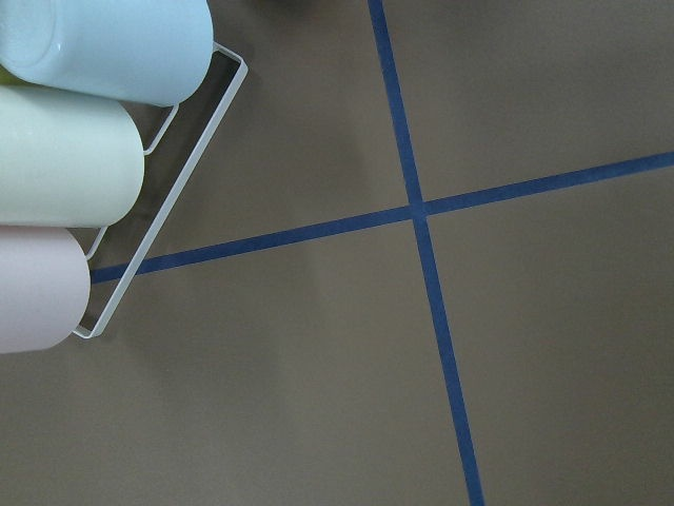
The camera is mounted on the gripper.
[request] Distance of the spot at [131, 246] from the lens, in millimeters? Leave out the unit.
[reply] 351
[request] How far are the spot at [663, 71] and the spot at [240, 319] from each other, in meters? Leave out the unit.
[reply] 0.339
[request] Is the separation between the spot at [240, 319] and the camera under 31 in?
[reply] yes
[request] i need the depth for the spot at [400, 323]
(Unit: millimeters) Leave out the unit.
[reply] 341
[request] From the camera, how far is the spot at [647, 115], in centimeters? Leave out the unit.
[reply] 33.3
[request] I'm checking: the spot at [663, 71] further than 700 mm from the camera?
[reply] no
